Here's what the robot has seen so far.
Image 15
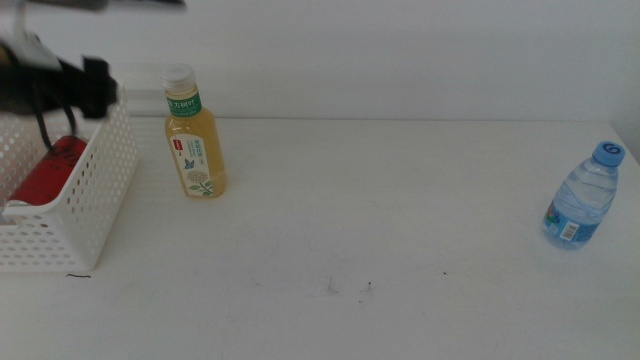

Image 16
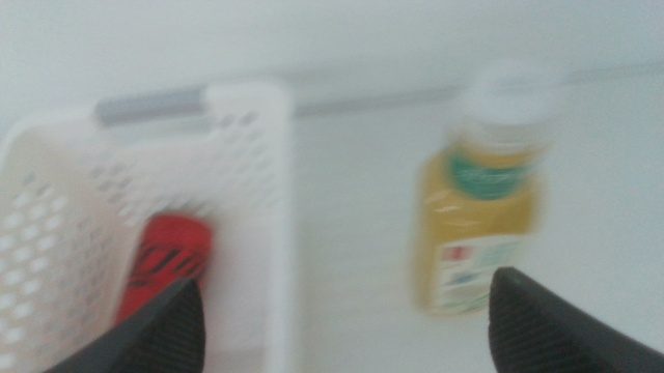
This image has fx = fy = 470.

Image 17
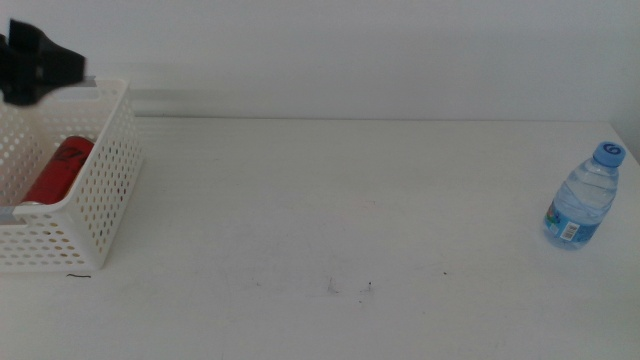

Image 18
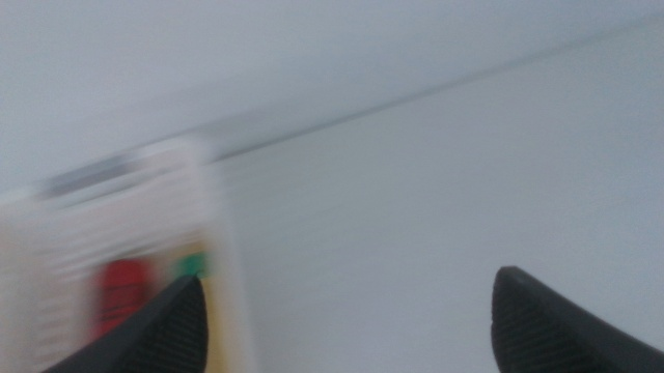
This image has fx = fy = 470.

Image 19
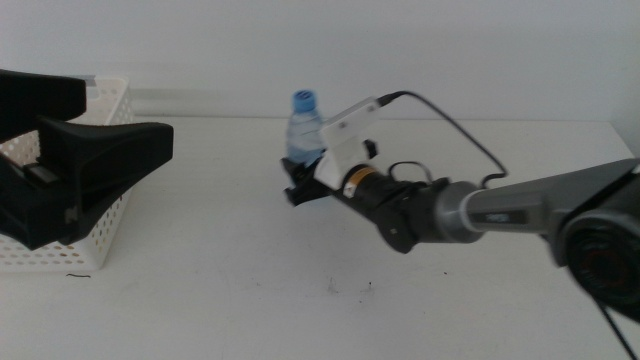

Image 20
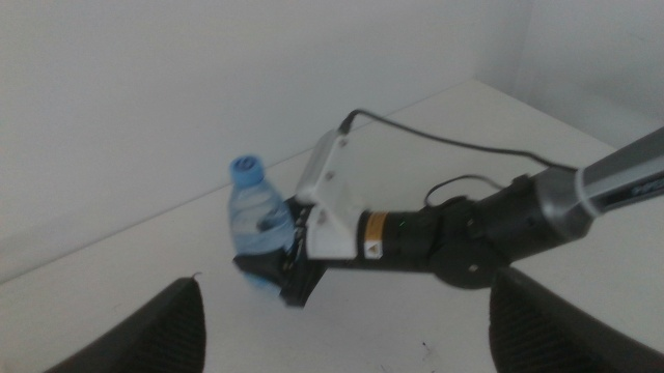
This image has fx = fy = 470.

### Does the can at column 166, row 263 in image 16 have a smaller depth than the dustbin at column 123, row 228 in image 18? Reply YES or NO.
YES

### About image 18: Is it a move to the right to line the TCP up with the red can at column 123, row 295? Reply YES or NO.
NO

